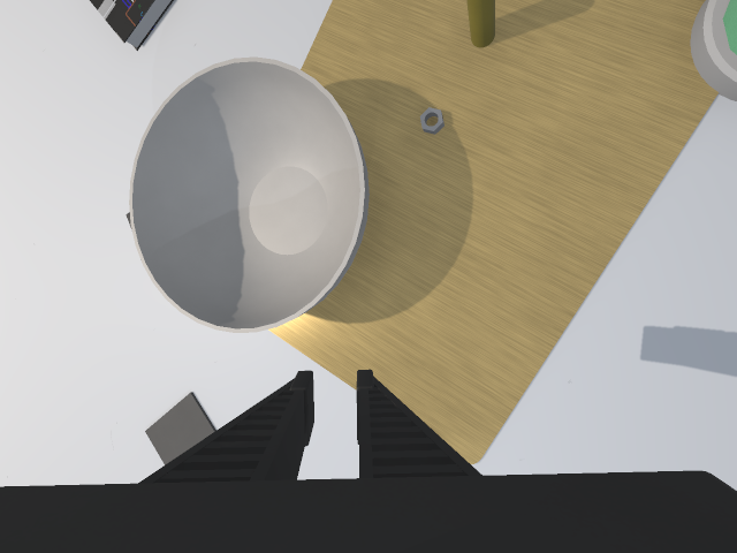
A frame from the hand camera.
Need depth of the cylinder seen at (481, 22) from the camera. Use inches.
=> 10.5 inches
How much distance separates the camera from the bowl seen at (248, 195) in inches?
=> 14.0 inches
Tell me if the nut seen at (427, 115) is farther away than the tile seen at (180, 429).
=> no
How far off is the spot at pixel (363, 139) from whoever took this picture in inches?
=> 12.9 inches
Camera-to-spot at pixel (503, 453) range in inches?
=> 11.9 inches
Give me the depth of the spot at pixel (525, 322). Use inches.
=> 11.6 inches
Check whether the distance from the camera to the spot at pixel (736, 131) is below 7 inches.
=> no
